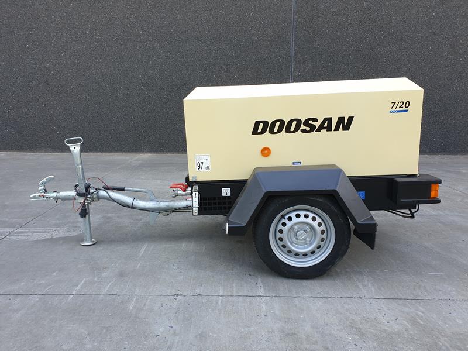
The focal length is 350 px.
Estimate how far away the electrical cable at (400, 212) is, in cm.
209.1
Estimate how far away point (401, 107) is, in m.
1.967
